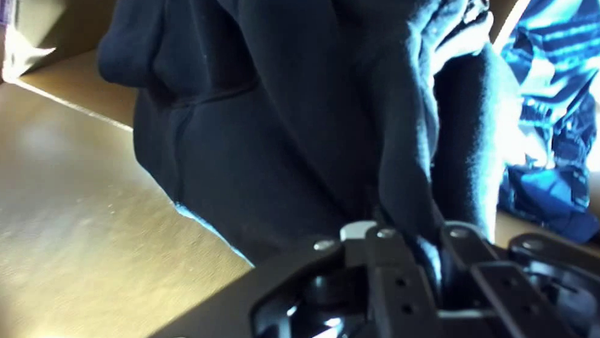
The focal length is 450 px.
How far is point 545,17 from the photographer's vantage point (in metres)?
0.611

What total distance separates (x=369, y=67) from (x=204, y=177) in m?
0.081

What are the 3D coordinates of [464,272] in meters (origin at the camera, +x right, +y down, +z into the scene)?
(0.043, 0.027, 0.114)

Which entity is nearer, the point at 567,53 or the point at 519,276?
the point at 519,276

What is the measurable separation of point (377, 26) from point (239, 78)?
0.194 feet

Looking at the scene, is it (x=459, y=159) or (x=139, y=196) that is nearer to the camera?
(x=459, y=159)

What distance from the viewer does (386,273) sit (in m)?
0.101

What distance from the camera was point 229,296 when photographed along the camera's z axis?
0.100 meters

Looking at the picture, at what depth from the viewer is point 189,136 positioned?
191 millimetres

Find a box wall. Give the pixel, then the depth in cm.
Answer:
[68, 11], 44.2 cm

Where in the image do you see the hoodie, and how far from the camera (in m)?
[293,113], 0.163 m

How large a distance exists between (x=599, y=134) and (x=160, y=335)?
30.12 inches

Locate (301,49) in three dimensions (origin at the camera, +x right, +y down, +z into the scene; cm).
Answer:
(0.1, -4.3, 16.0)

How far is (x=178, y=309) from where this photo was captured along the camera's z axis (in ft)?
1.222

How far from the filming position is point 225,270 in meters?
0.405

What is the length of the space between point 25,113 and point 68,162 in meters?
0.081

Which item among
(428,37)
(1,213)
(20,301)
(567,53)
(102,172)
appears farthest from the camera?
(567,53)

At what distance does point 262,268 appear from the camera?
0.111 metres

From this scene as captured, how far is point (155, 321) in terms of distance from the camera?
0.362m
